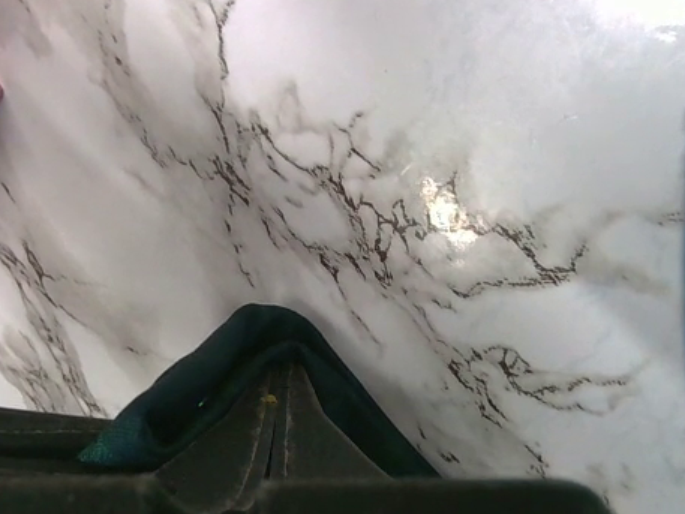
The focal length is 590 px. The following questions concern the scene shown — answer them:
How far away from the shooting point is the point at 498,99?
11.6cm

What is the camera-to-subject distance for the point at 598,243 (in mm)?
113

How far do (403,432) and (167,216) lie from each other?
85mm

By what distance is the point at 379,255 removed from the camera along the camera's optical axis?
0.441ft

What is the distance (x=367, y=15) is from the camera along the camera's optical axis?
124 millimetres

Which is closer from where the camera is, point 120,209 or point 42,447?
point 42,447

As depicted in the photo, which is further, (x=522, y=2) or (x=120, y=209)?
(x=120, y=209)

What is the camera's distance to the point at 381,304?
13.7cm

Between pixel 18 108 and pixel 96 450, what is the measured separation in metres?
0.14

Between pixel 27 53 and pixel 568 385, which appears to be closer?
pixel 568 385

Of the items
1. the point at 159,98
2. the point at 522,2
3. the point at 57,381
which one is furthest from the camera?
the point at 57,381

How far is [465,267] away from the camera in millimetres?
126

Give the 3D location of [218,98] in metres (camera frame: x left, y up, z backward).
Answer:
(0.031, 0.039, -0.145)

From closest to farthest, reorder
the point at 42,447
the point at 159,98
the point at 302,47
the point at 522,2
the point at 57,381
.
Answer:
the point at 42,447 → the point at 522,2 → the point at 302,47 → the point at 159,98 → the point at 57,381

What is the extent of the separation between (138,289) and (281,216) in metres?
0.06

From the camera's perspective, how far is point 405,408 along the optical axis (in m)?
0.14

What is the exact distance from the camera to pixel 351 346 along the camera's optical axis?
0.14 metres

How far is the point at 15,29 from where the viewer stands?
173mm

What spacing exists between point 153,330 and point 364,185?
0.08 metres

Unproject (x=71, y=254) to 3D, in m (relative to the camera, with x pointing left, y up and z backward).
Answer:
(0.087, 0.001, -0.184)

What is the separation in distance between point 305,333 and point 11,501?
11.5 cm

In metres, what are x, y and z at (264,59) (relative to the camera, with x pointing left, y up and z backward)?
(0.018, 0.045, -0.137)

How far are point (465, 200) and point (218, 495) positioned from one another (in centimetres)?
7.8
